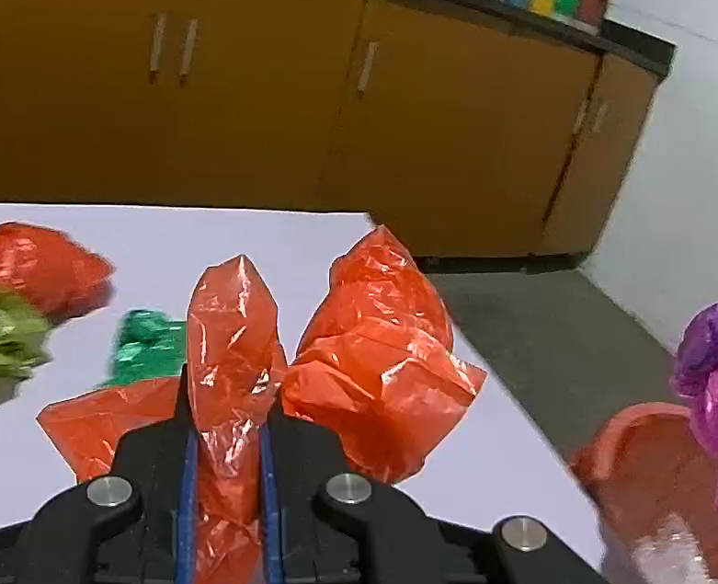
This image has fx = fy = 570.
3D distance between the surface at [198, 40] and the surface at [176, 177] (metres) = 0.3
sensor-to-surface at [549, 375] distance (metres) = 1.4
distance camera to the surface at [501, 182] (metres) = 1.5
